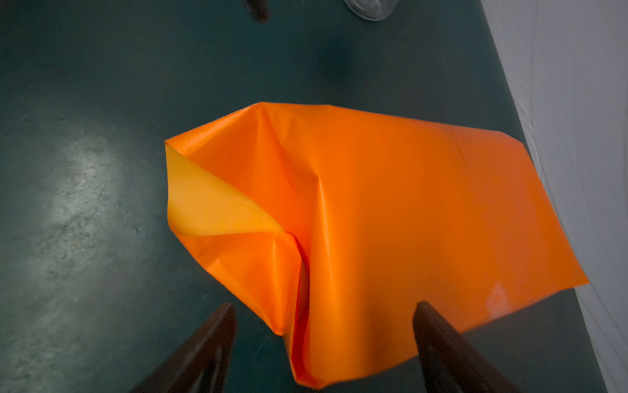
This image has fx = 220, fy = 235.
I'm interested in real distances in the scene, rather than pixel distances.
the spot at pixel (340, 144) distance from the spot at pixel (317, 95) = 0.13 m
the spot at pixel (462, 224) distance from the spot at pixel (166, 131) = 0.24 m
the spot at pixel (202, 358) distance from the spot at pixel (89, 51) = 0.23 m
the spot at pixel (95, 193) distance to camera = 0.15 m
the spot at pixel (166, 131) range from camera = 0.18 m
